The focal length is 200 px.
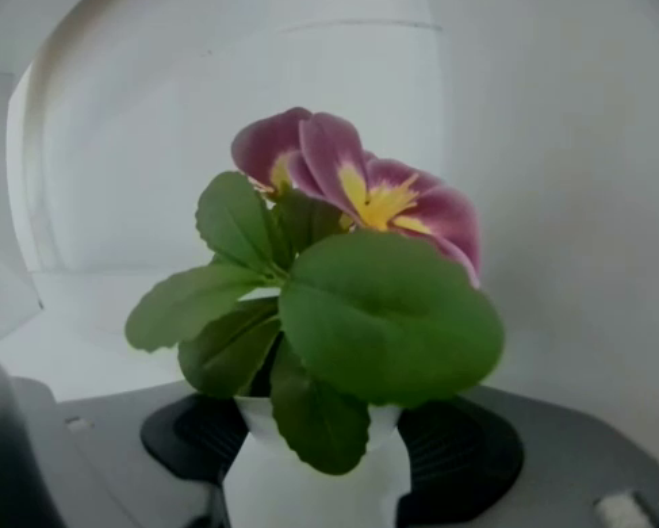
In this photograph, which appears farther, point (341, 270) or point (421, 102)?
point (421, 102)

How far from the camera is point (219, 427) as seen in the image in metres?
0.08

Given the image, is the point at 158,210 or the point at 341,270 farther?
the point at 158,210

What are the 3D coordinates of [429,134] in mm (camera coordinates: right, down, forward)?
(75, -97, 130)

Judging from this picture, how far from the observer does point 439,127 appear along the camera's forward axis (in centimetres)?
12.6

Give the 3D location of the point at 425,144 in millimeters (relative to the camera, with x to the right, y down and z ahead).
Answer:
(72, -90, 133)

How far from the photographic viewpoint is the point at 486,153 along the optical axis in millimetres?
100

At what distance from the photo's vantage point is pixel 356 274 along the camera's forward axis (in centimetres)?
6.8

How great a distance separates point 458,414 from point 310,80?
0.22m

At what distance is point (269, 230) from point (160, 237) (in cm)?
18.9

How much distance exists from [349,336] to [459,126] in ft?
0.50

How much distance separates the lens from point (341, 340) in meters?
0.07

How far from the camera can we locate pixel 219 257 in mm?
83

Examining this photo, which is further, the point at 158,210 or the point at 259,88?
the point at 158,210

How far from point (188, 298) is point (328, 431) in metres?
0.08

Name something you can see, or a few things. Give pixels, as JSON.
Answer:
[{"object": "white pot", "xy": [314, 521]}]

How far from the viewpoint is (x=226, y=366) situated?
7.7 cm

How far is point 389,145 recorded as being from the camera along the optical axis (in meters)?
0.14
